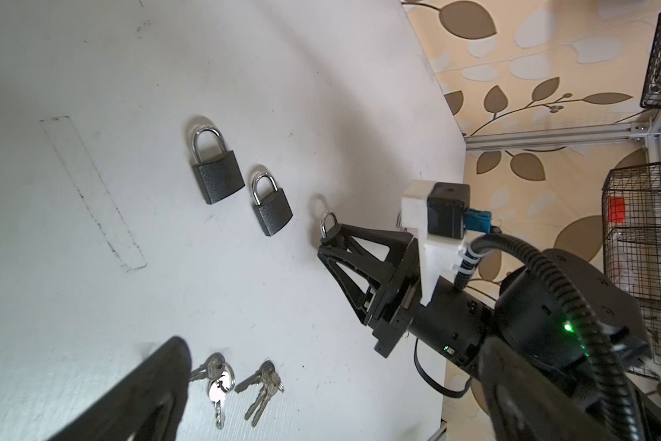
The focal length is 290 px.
In image coordinates where y increases downward, which object has the smaller y value: the padlock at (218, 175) or the key at (221, 385)? the padlock
Turned upside down by a half turn, would the image show the padlock in its left half? no
After exchanging the two side halves of this picture, would the left half contain the padlock? no
